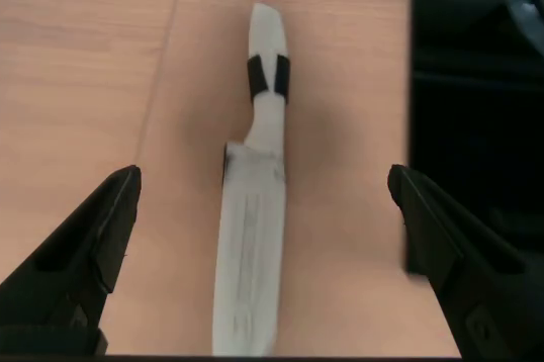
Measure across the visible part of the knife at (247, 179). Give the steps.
Actual size ≈ 4.4 cm
Endpoints: (224, 178), (284, 183)
Apparent size = √((284 − 224)² + (183 − 178)²) = 60 px
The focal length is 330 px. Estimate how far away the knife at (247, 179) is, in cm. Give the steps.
Depth = focal length × actual size ÷ apparent size = 330 × 4.4 ÷ 60 = 24.2 cm
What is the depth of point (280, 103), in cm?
25.1
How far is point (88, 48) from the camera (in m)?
0.294
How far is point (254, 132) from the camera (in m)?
0.246
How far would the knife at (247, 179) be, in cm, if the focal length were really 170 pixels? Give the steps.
Depth = focal length × actual size ÷ apparent size = 170 × 4.4 ÷ 60 = 12.5 cm
